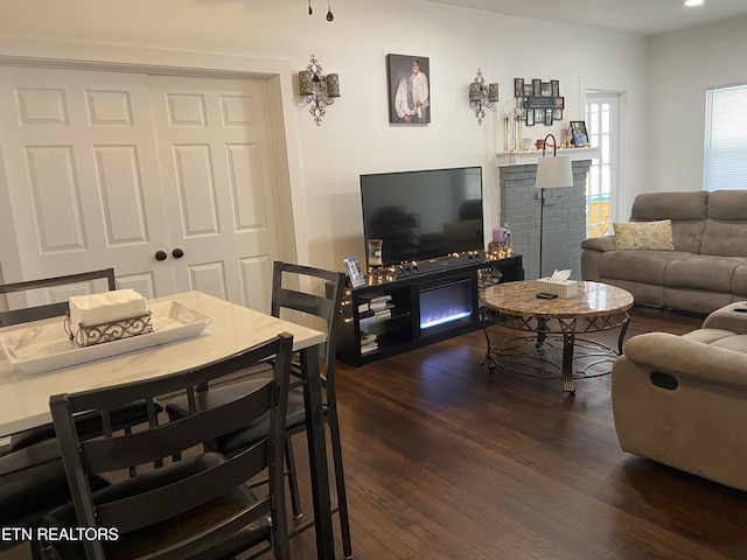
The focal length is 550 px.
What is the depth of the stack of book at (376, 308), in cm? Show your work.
Endpoints: (358, 315), (394, 304)
Real span: about 27.2 cm
Span in the image = sqrt((394 - 358)^2 + (315 - 304)^2) = 38 px
Depth = focal length * real span / span in the image = 550 * 27.2 / 38 = 393.7 cm
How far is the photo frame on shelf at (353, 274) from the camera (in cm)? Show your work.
Endpoints: (348, 257), (359, 286)
Real span: about 21.9 cm
Span in the image = sqrt((359 - 348)^2 + (286 - 257)^2) = 31 px
Depth = focal length * real span / span in the image = 550 * 21.9 / 31 = 388.5 cm
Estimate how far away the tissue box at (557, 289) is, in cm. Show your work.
Endpoints: (535, 286), (578, 290)
Real span: about 27.0 cm
Span in the image = sqrt((578 - 535)^2 + (290 - 286)^2) = 43 px
Depth = focal length * real span / span in the image = 550 * 27.0 / 43 = 345.3 cm
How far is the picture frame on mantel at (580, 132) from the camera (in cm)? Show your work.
Endpoints: (579, 120), (579, 147)
Real span: about 28.3 cm
Span in the image = 147 - 120 = 27 px
Depth = focal length * real span / span in the image = 550 * 28.3 / 27 = 576.5 cm
